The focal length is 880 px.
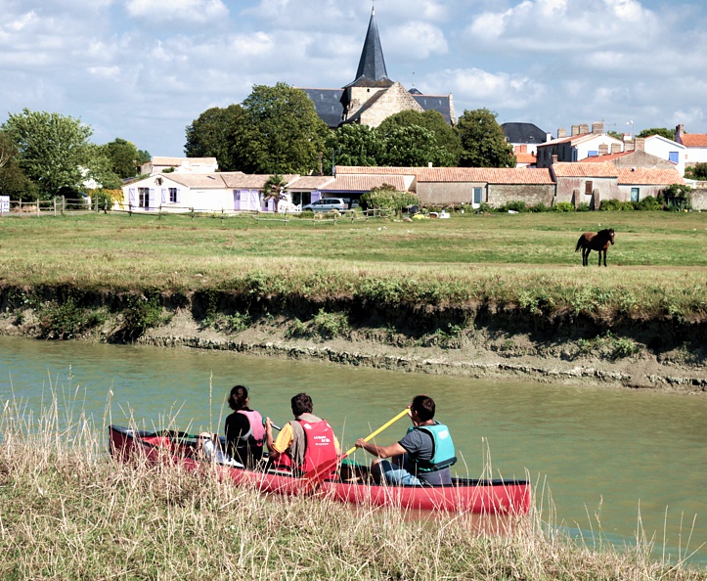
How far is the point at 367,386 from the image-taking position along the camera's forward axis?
1744cm

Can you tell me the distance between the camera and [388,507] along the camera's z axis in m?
8.86

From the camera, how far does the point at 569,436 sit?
1382 centimetres

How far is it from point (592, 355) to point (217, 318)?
365 inches

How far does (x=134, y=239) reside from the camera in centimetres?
4056

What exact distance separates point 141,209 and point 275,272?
182 feet

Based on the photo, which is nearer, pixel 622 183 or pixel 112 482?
pixel 112 482

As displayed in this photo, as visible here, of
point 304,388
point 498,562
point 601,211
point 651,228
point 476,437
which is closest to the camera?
point 498,562

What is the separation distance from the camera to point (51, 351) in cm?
2097

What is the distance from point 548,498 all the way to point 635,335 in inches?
330

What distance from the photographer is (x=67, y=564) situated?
701 centimetres

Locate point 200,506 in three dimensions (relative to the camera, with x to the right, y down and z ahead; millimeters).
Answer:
(-1434, 2027, 8305)

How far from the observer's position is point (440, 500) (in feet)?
29.4

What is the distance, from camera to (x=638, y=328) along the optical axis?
18203 mm

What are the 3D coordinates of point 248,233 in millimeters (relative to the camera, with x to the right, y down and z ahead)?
(-5533, -3025, 46719)

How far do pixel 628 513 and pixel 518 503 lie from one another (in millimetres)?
2207

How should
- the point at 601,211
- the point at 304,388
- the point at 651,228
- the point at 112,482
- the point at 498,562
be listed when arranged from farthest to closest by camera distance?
1. the point at 601,211
2. the point at 651,228
3. the point at 304,388
4. the point at 112,482
5. the point at 498,562

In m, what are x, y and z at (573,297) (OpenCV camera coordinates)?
(4.69, 0.16, 18.81)

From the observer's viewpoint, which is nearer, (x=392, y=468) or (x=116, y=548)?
(x=116, y=548)

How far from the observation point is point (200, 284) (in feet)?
73.8

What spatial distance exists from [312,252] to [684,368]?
60.6 feet

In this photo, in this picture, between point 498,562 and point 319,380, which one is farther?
point 319,380

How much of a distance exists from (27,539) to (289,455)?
334 centimetres
